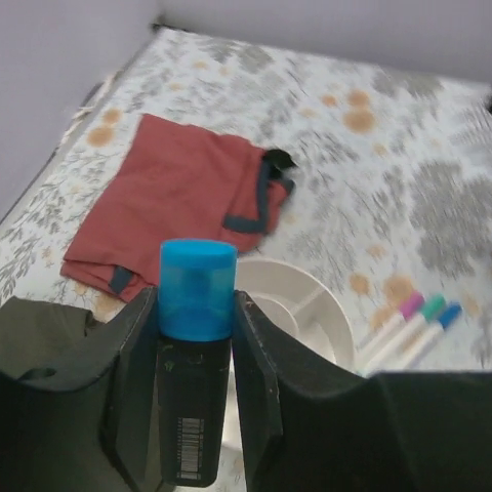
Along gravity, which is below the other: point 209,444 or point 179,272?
point 209,444
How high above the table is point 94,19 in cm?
7.9 cm
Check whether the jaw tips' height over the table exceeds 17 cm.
yes
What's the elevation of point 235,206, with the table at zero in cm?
2.0 cm
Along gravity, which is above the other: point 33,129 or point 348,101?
point 33,129
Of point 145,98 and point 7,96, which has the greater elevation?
point 7,96
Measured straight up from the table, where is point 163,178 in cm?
3.6 cm
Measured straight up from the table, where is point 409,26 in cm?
4.0 cm
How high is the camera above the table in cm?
40.1 cm
